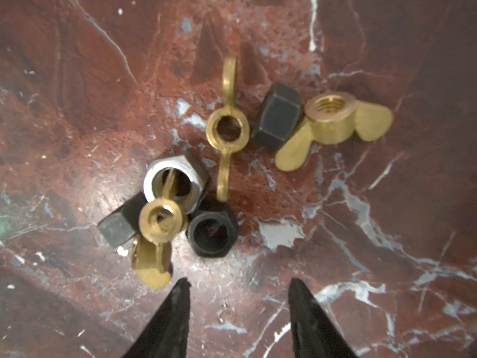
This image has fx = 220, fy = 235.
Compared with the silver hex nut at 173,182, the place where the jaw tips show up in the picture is lower.
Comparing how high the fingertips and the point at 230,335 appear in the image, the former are higher.
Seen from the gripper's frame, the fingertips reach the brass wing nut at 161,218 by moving 3.0 centimetres to the left, 3.1 centimetres up and 0.4 centimetres forward.
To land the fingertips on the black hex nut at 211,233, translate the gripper 1.3 centimetres to the left, 1.5 centimetres up and 1.4 centimetres forward.
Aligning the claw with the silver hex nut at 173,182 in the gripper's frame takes 2.7 centimetres to the left and 4.1 centimetres up.
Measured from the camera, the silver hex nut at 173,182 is 8.9 centimetres away.
